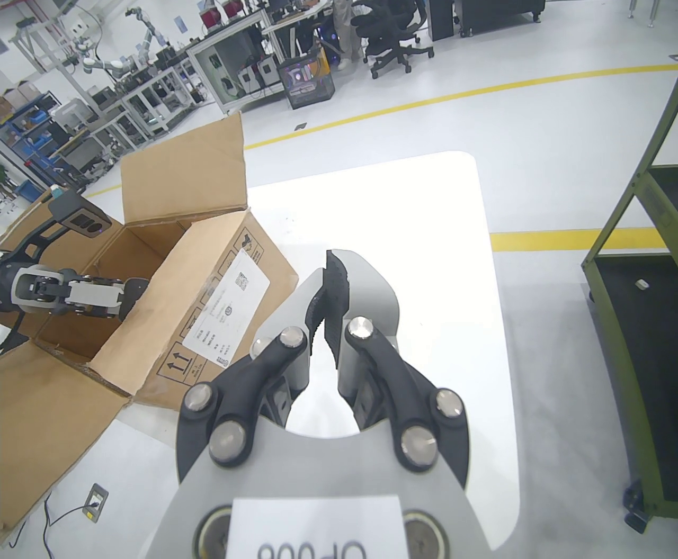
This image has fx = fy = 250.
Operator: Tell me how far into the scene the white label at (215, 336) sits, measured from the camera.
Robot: Depth: 28.2cm.
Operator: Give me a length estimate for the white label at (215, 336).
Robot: That's around 12.7cm.
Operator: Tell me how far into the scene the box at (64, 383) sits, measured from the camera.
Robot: About 21.5cm.
